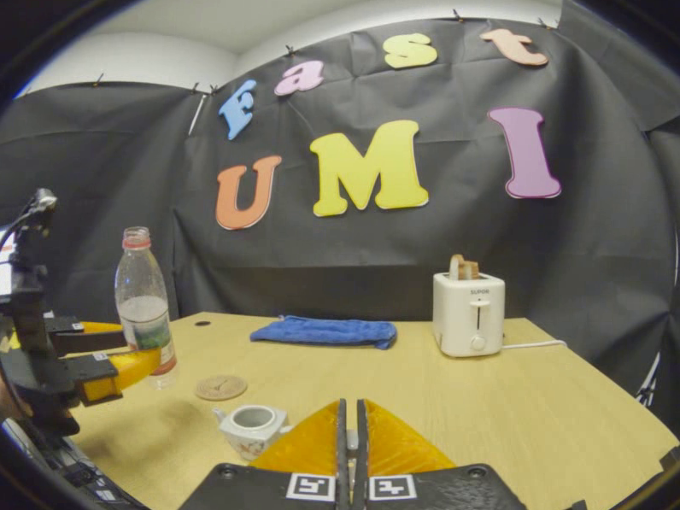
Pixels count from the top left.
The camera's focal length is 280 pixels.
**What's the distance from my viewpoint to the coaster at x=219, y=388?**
36.9 centimetres

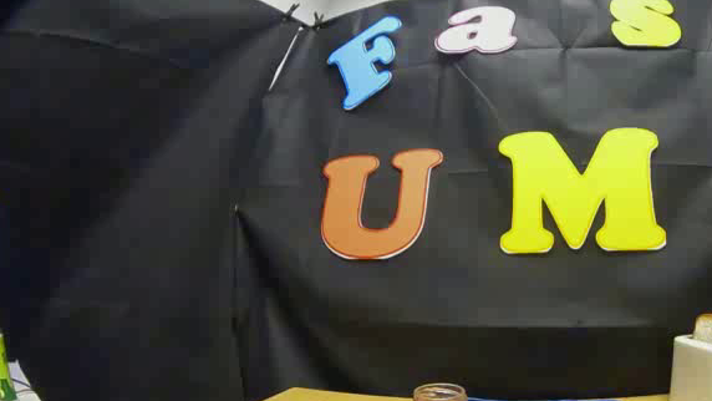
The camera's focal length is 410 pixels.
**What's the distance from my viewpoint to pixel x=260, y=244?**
97.1 centimetres

